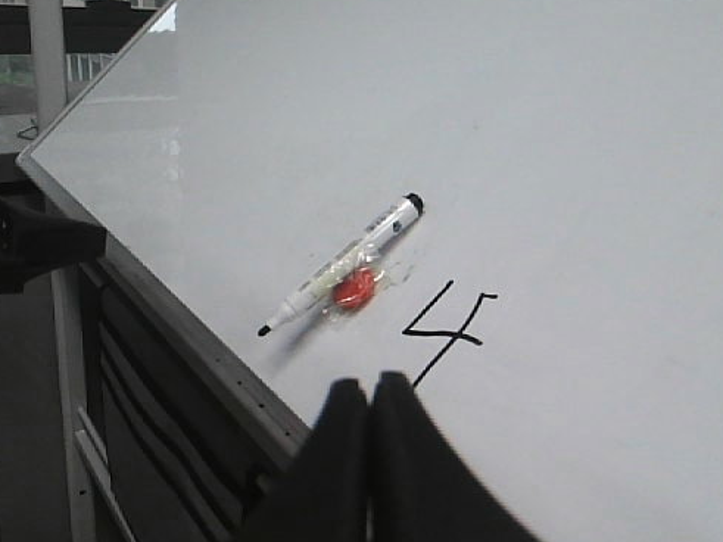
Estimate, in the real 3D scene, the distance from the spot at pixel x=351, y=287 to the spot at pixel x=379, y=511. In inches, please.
Measured in 3D, the distance from the spot at pixel x=351, y=287 to the spot at pixel x=379, y=511 is 13.9 inches.
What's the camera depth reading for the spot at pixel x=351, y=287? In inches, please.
Relative to the camera, the spot at pixel x=351, y=287 sits at a depth of 17.4 inches.
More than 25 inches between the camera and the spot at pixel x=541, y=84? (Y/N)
N
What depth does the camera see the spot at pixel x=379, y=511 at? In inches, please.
The spot at pixel x=379, y=511 is at a depth of 3.6 inches.
